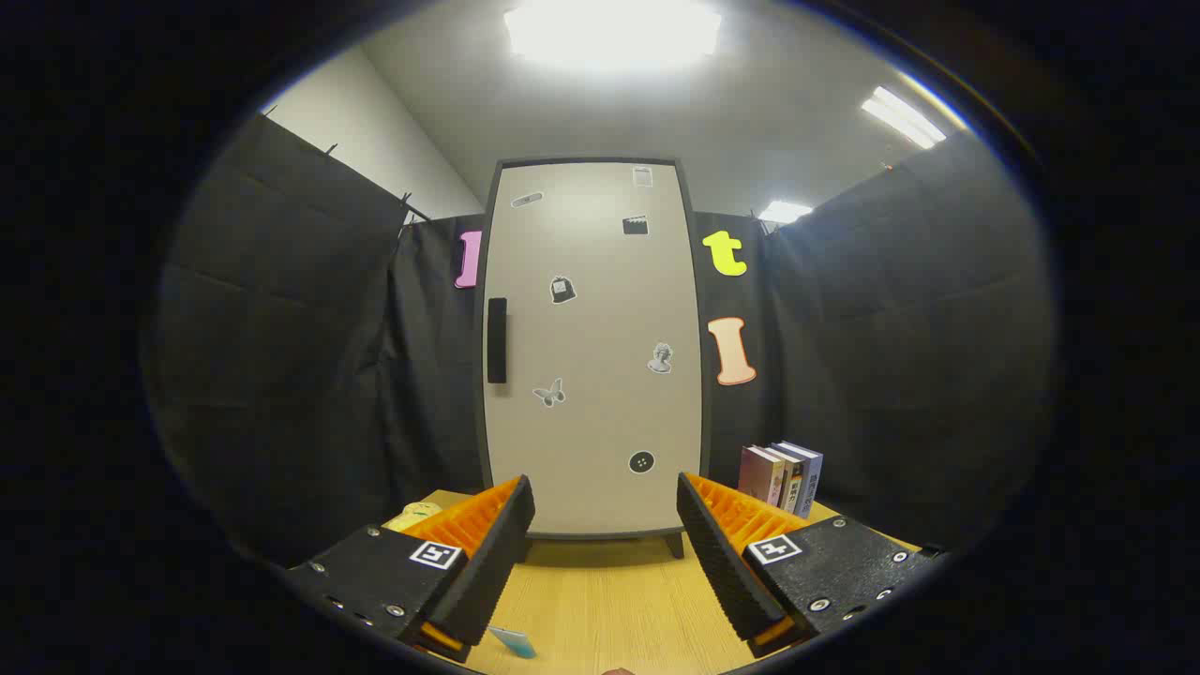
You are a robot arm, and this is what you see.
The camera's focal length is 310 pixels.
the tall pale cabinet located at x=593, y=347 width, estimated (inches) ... 12.6
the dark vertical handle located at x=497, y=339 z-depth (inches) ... 16.5
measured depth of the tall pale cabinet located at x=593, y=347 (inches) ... 17.5
